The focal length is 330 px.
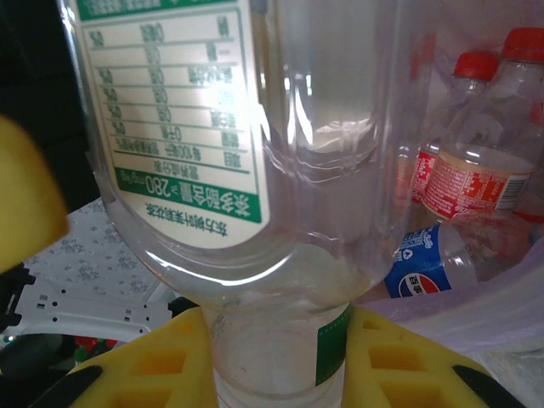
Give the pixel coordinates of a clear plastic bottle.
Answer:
(255, 127)

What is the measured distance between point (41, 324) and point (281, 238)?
438mm

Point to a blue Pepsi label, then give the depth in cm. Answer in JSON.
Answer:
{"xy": [416, 272], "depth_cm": 21.2}

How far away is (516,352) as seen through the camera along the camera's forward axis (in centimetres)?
33.0

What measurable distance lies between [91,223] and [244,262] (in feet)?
2.42

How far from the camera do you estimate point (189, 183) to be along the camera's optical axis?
66mm

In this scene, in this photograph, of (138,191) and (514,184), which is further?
(514,184)

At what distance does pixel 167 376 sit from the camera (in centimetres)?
6.0

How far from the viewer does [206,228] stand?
69mm

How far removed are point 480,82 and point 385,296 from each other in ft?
0.63

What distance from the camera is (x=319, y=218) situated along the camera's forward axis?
6.9 centimetres

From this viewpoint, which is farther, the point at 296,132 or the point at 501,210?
the point at 501,210

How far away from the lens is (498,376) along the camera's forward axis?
1.089 feet

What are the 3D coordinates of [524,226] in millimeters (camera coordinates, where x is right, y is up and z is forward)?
(154, -14, 201)

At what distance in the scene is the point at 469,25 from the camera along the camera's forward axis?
25.2 centimetres

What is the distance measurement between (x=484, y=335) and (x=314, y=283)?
0.08 meters

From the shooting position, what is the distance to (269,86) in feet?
0.19

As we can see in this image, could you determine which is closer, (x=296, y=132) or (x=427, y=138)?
(x=296, y=132)

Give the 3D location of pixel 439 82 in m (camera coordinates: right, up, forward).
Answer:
(0.155, 0.114, 0.307)
